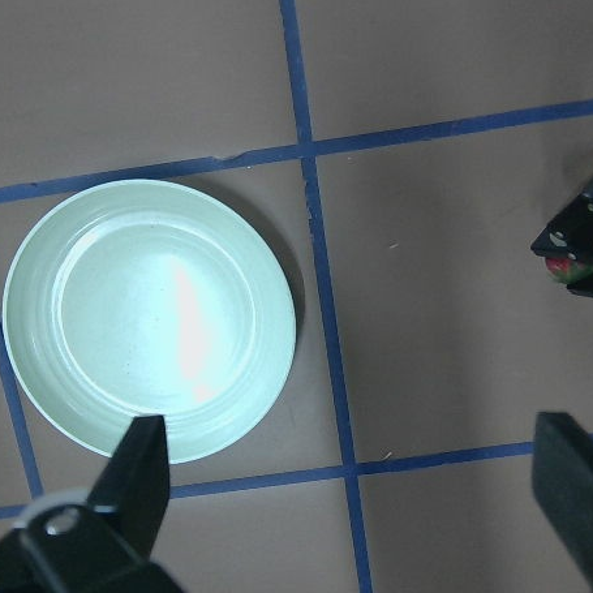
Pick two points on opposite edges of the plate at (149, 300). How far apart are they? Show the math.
True size ~ 19.8 cm
Opposite edges: (4, 305), (295, 334)
Apparent size = sqrt((295 - 4)**2 + (334 - 305)**2) = 292 px
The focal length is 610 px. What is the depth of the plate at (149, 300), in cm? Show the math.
Depth = focal length * true size / apparent size = 610 * 19.8 / 292 = 41.4 cm
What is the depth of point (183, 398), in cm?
44.1
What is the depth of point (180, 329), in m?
0.43
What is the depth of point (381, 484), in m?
0.46
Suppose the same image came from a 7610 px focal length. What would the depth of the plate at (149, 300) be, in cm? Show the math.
Depth = focal length * true size / apparent size = 7610 * 19.8 / 292 = 516.0 cm
